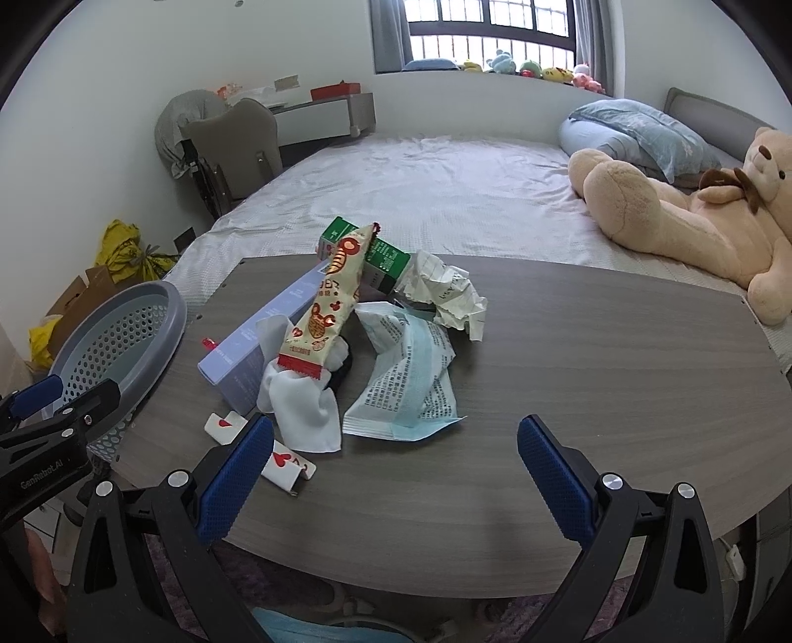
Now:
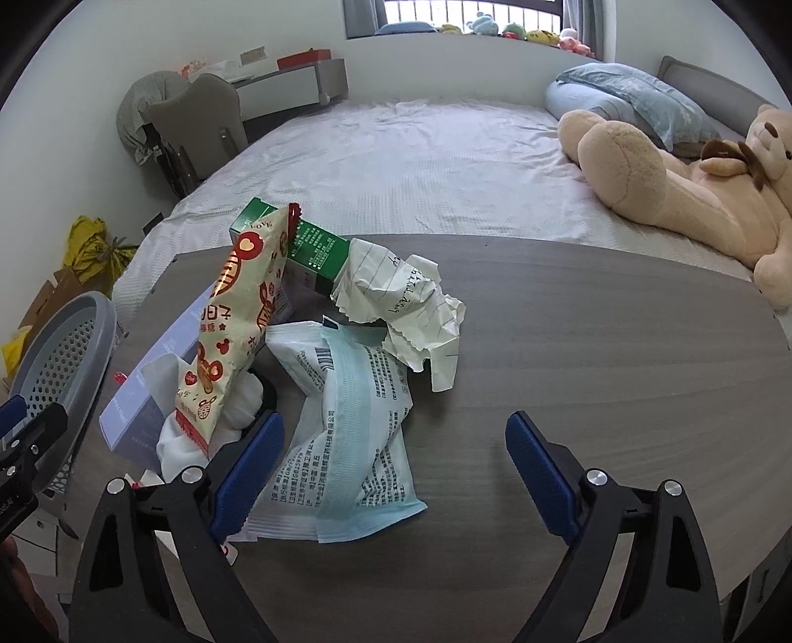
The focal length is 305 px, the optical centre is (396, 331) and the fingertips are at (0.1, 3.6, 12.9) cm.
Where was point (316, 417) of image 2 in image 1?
[393, 356]
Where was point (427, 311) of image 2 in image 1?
[465, 297]
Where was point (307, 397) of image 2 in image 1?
[379, 354]
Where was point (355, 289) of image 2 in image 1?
[420, 280]
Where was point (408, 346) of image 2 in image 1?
[452, 318]
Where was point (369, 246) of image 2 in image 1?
[428, 254]
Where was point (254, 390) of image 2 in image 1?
[344, 344]
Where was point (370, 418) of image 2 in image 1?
[431, 356]
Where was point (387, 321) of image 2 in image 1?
[437, 304]
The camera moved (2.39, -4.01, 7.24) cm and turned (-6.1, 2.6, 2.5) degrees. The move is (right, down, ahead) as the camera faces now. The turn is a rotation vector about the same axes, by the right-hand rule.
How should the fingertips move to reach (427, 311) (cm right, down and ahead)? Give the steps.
In image 1: (465, 297)
Lens distortion: small
With the camera's turn undone = (465, 297) rotated by (6.1, -2.6, -2.5) degrees = (449, 261)
Shift in y = 261 - 311 = -50 px
Pixels from centre = 261 - 331 = -70 px
Depth = (focal length * move down - pixels from centre * move ahead) / shift = (305 * (-4.01) - (-70) * 7.24) / (-50) = (-1223.05 - (-506.8)) / (-50) = -716.25 / (-50) = 14.3 cm
Right of the camera = (x - centre x) * depth / focal length = (427 - 396) * 14.3 / 305 = 1.5 cm
Down from the camera = (y - centre y) * depth / focal length = (311 - 331) * 14.3 / 305 = -0.9 cm
From the fingertips = (right, down, depth) - fingertips = (1.5, -0.9, 14.3) - (0.1, 3.6, 12.9) = (1.4, -4.5, 1.4) cm
If I closed now, would that point be between the fingertips? no
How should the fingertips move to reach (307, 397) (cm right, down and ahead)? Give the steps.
In image 1: (379, 354)
Lens distortion: small
With the camera's turn undone = (379, 354) rotated by (6.1, -2.6, -2.5) degrees = (365, 323)
Shift in y = 323 - 397 = -74 px
Pixels from centre = 323 - 331 = -8 px
Depth = (focal length * move down - pixels from centre * move ahead) / shift = (305 * (-4.01) - (-8) * 7.24) / (-74) = (-1223.05 - (-57.92)) / (-74) = -1165.13 / (-74) = 15.7 cm
Right of the camera: about -4.8 cm
Down from the camera: about 3.6 cm
From the fingertips = (right, down, depth) - fingertips = (-4.8, 3.6, 15.7) - (0.1, 3.6, 12.9) = (-4.9, 0.0, 2.8) cm
If I closed now, would that point be between the fingertips? no
